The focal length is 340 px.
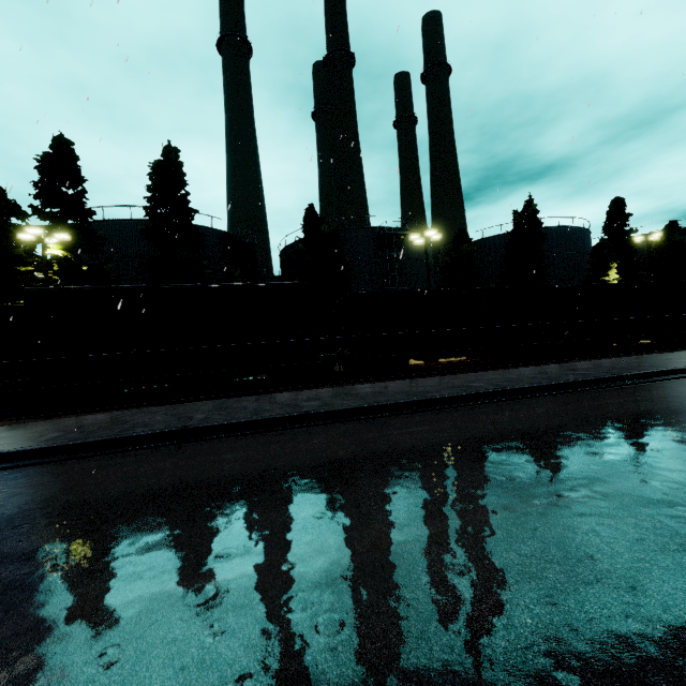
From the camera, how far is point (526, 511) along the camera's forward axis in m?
3.66

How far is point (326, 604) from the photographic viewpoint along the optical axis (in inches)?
101

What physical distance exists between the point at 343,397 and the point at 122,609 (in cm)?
896

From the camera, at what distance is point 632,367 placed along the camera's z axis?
13664 mm

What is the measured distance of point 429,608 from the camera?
2.44 metres

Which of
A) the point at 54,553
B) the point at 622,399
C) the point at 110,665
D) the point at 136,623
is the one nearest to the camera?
the point at 110,665

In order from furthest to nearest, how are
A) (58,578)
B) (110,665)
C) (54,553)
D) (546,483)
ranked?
(546,483) > (54,553) > (58,578) > (110,665)

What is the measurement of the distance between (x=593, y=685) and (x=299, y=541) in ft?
7.81

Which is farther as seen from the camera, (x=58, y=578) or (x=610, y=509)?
(x=610, y=509)

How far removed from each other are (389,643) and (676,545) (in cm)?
266

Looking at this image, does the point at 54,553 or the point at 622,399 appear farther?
the point at 622,399

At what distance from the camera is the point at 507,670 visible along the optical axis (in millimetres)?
1939

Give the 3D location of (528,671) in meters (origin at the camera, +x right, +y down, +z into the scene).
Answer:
(1.04, 1.84, 1.92)

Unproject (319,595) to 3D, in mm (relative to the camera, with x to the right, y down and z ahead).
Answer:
(-178, 1948, 2646)

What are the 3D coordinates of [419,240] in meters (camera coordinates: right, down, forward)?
(6.03, -8.06, 27.00)

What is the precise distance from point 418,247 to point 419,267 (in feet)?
7.22

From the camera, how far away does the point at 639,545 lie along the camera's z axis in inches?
116

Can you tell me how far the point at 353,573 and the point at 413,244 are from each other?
119ft

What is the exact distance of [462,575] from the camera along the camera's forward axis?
2752 millimetres

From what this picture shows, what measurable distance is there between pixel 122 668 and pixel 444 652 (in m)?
2.00

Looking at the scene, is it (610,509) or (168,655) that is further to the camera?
(610,509)

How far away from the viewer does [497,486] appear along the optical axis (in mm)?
4340

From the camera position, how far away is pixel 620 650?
6.59ft
